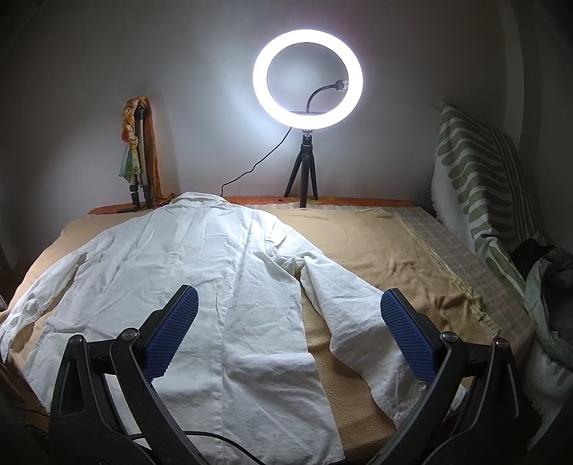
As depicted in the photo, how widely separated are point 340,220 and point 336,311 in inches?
12.32

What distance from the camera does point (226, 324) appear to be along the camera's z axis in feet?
0.850

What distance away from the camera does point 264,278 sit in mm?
335

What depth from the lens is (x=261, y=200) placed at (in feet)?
2.095

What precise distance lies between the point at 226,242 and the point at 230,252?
33 millimetres

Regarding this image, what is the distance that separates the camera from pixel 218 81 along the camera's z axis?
484 millimetres

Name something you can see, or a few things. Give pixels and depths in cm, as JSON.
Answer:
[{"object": "green-and-white striped cushion", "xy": [476, 186], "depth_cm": 48.2}, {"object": "small black tripod", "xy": [307, 160], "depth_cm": 56.1}, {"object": "tan blanket", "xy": [372, 243], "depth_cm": 45.3}]

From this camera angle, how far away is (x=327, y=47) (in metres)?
0.365

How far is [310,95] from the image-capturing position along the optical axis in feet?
1.592

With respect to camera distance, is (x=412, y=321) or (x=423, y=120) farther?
(x=423, y=120)

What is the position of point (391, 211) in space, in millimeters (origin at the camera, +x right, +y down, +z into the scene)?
(307, -40, 603)

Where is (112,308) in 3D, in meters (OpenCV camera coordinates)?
(-0.277, 0.132, 0.248)

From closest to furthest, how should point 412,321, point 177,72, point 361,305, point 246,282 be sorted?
point 412,321, point 361,305, point 246,282, point 177,72

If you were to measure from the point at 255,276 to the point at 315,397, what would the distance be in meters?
0.203

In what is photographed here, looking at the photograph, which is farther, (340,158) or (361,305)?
(340,158)

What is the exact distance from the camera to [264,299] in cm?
30.2

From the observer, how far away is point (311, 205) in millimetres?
602

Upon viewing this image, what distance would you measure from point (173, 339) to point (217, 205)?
1.605 feet
